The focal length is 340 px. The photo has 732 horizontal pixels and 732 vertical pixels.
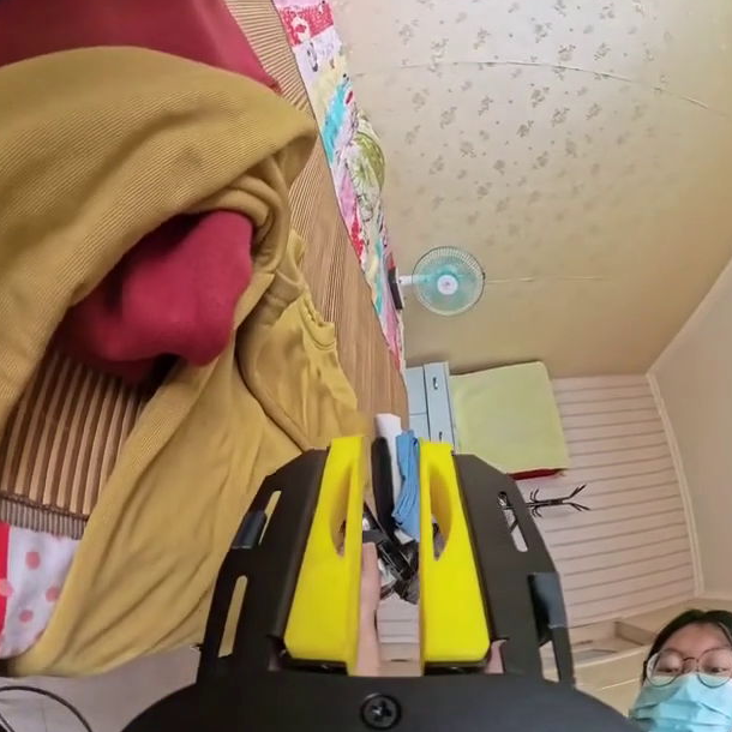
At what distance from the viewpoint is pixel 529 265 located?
238.1 cm

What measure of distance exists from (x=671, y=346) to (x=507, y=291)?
90.62 inches

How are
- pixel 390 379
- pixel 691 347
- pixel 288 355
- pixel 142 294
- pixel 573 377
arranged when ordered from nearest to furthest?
pixel 142 294, pixel 288 355, pixel 390 379, pixel 691 347, pixel 573 377

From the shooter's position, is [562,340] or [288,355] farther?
[562,340]

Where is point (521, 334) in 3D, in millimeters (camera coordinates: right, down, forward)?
(1457, -352, 3023)

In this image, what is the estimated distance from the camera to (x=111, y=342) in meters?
0.16

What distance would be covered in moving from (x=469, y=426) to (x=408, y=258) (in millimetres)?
1648

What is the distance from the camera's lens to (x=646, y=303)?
2.48 metres

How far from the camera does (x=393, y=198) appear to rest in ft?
6.67

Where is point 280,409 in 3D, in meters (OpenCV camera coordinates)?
(-0.114, 0.055, 0.438)

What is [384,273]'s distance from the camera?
6.337 ft

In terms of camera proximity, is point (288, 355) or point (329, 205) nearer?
point (288, 355)

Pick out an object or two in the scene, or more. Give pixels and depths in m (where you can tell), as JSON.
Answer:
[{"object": "person", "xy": [703, 701]}, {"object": "dark red garment", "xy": [175, 293], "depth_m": 0.164}]

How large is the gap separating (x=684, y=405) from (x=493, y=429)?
2293 millimetres

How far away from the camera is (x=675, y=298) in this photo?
235.2 centimetres

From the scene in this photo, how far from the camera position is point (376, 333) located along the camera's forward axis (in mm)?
1415

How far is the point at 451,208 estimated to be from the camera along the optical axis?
2.07 metres

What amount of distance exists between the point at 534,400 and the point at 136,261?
135.01 inches
